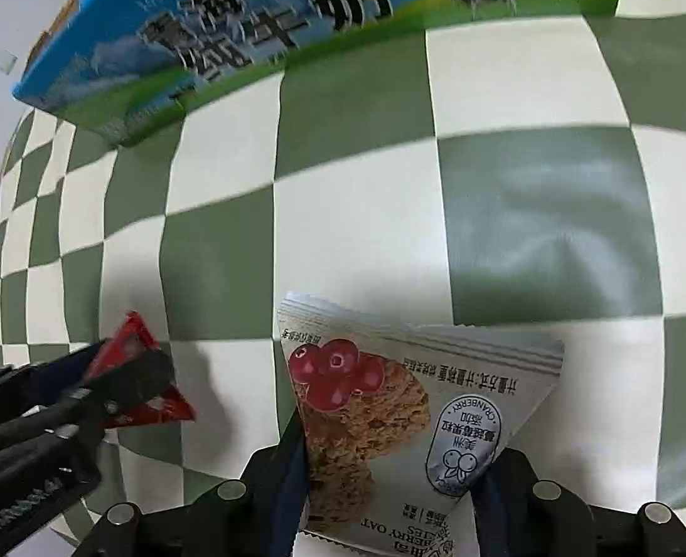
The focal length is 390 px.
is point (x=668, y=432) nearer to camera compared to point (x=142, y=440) Yes
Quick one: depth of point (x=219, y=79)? I'd estimate 19.2 cm.
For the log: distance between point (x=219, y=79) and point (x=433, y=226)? It comes to 15.0 cm.
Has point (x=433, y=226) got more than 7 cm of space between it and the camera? Yes
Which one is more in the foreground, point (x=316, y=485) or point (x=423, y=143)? point (x=316, y=485)
